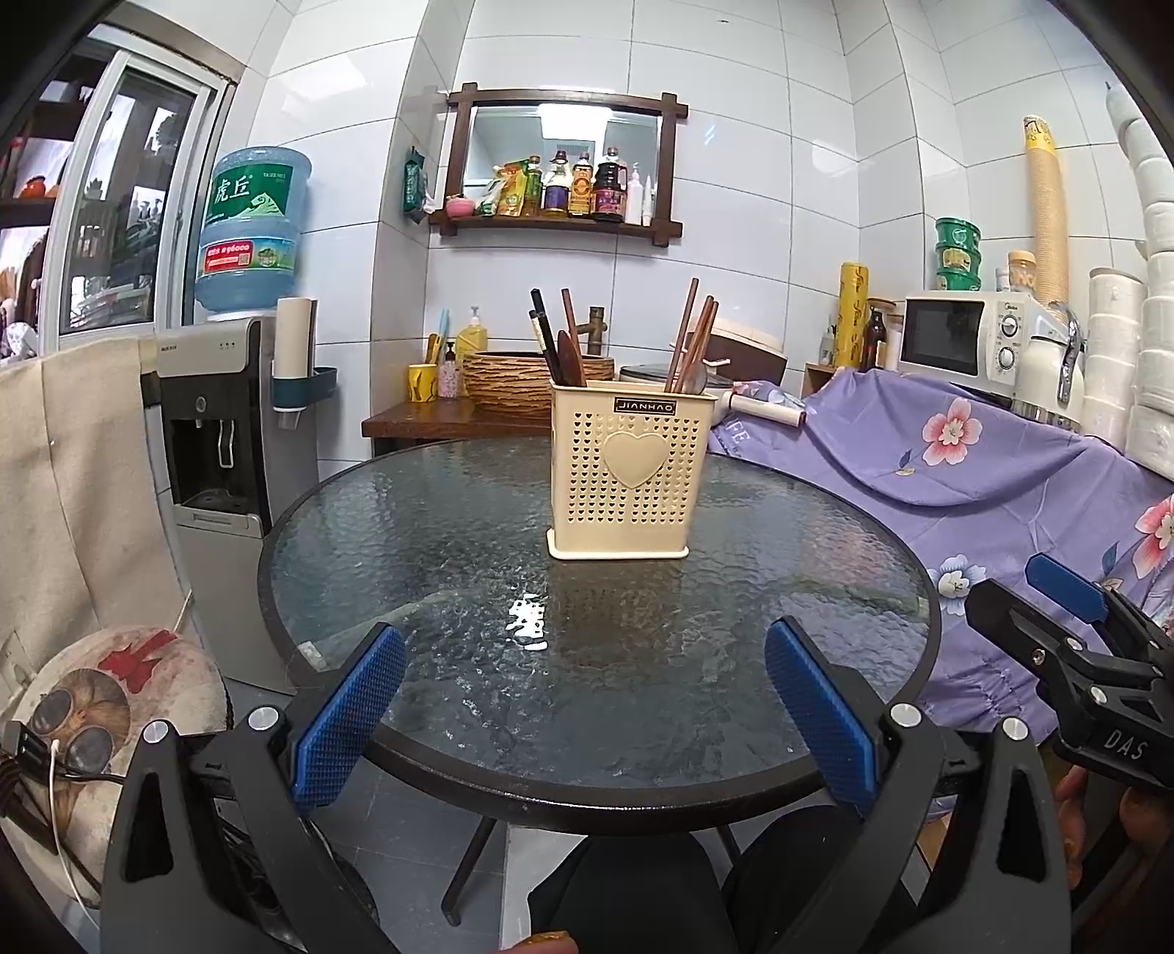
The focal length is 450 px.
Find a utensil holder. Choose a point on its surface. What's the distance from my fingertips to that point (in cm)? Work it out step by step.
Where the fingertips would meet: at (585, 610), depth ≈ 13.1 cm
Utensil holder: at (628, 470), depth ≈ 38.7 cm
Forward = object depth − fingertip depth = 38.7 − 13.1 = 25.6 cm
Right of the fingertips ≈ 3.7 cm
Down from the fingertips ≈ -5.4 cm
Total distance = √(forward² + right² + down²) = √(25.6² + 3.7² + (-5.4)²) = 26.4 cm
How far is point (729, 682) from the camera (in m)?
0.263
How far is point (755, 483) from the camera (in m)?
0.685
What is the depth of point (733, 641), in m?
0.305
